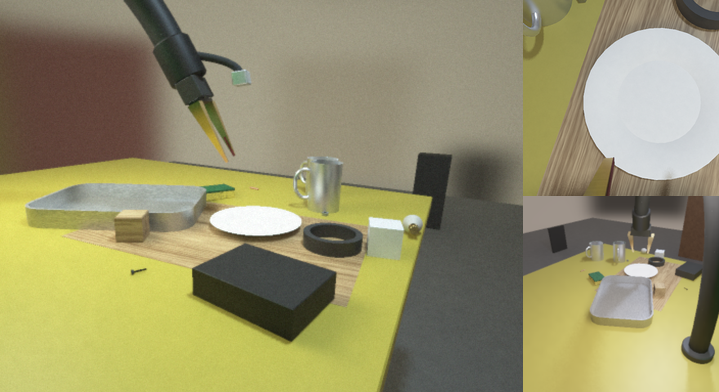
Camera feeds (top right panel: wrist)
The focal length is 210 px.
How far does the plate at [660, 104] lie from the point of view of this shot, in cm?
25.1 centimetres

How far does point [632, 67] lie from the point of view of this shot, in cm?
26.0 centimetres

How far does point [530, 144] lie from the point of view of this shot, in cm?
26.8 centimetres

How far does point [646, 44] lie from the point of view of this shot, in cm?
25.6 centimetres

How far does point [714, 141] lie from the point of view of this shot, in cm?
23.0 centimetres

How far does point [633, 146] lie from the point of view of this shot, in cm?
24.4 centimetres

